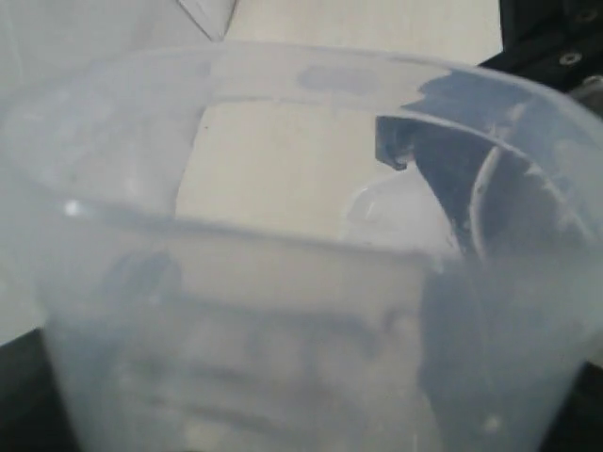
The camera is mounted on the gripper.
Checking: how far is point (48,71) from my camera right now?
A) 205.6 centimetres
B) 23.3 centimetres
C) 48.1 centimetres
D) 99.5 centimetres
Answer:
C
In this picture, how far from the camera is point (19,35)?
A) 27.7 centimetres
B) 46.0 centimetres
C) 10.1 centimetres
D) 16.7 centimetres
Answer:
B
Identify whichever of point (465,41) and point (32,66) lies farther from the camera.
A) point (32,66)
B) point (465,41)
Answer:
A
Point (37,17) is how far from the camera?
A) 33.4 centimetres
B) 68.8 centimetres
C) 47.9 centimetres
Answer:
C
